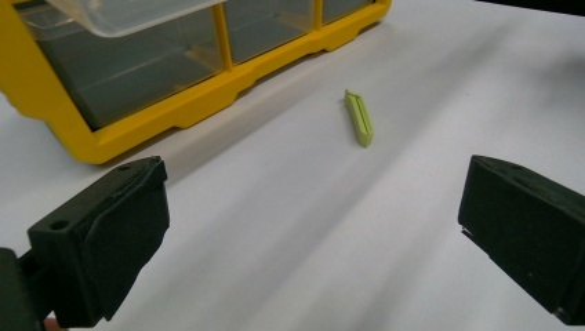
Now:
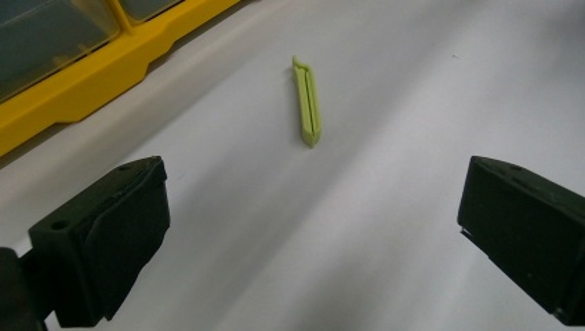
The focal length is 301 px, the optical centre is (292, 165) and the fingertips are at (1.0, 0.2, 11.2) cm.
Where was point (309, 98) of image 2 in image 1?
[361, 113]
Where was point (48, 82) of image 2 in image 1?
[170, 99]
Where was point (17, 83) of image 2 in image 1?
[149, 99]
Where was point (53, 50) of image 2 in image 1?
[174, 80]
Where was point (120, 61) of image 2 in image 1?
[221, 88]
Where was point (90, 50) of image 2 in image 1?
[200, 80]
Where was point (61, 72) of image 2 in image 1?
[179, 93]
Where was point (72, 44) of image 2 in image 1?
[187, 77]
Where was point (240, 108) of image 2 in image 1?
[308, 123]
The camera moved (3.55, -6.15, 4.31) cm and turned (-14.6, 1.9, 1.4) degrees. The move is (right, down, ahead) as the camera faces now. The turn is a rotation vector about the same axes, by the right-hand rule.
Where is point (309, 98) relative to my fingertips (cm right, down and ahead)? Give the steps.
In image 1: (361, 113)
Lens distortion: small
Without the rotation = (361, 113) rotated by (14.6, -1.9, -1.4) degrees = (353, 27)
Disparity in y = 27 - 98 = -71 px
Pixels from centre = 27 - 165 = -138 px
Depth = (focal length * move down - pixels from centre * move ahead) / disparity = (301 * (-6.15) - (-138) * 4.31) / (-71) = (-1851.15 - (-594.78)) / (-71) = -1256.37 / (-71) = 17.7 cm
Right of the camera = (x - centre x) * depth / focal length = (309 - 292) * 17.7 / 301 = 1.0 cm
Down from the camera = (y - centre y) * depth / focal length = (98 - 165) * 17.7 / 301 = -3.9 cm
From the fingertips = (right, down, depth) - fingertips = (1.0, -3.9, 17.7) - (1.0, 0.2, 11.2) = (0.0, -4.1, 6.5) cm
Would the fingertips close on that exact spot? no
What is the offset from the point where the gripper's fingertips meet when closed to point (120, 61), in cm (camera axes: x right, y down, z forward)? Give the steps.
In image 1: (221, 88)
Lens distortion: small
Without the rotation = (221, 88) rotated by (14.6, -1.9, -1.4) degrees = (199, 0)
Disparity in x = 199 - 120 = 79 px
Pixels from centre = 199 - 292 = -93 px
Depth = (focal length * move right - pixels from centre * move ahead) / disparity = (301 * 3.55 - (-93) * 4.31) / 79 = (1068.55 - (-400.83)) / 79 = 1469.38 / 79 = 18.6 cm
Right of the camera ≈ -10.8 cm
Down from the camera ≈ -6.5 cm
From the fingertips = (right, down, depth) - fingertips = (-10.8, -6.5, 18.6) - (1.0, 0.2, 11.2) = (-11.8, -6.7, 7.4) cm
Would the fingertips close on that exact spot? no
